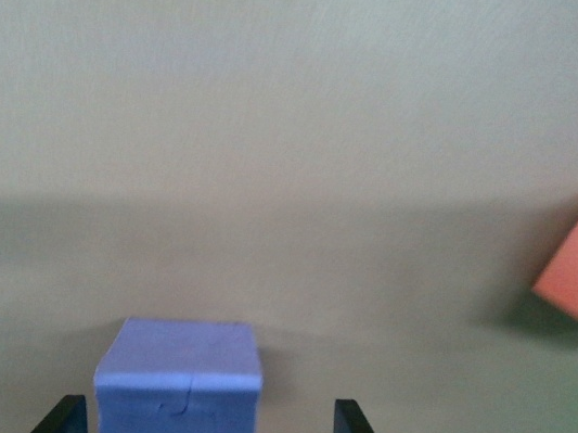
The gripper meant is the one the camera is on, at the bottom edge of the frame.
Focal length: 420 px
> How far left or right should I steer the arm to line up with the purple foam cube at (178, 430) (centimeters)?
Left 1.2 centimeters.
